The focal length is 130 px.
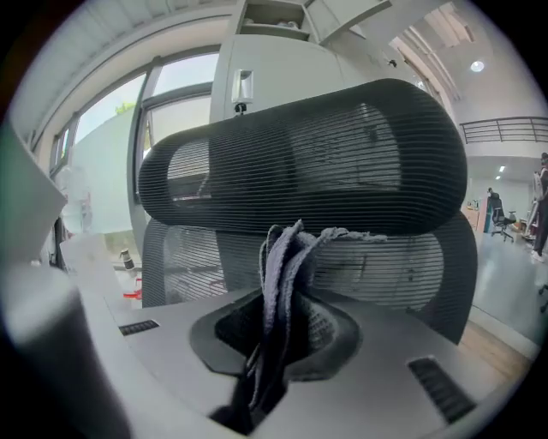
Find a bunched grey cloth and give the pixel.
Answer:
(287, 267)

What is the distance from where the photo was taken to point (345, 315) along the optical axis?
2.31 inches

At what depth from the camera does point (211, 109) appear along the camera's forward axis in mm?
193

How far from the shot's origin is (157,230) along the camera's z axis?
20.2cm

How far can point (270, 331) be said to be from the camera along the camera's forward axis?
0.08 meters

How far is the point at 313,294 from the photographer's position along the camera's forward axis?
7.8 centimetres

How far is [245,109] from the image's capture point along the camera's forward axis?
0.20 metres

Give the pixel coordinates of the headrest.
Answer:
[300,164]
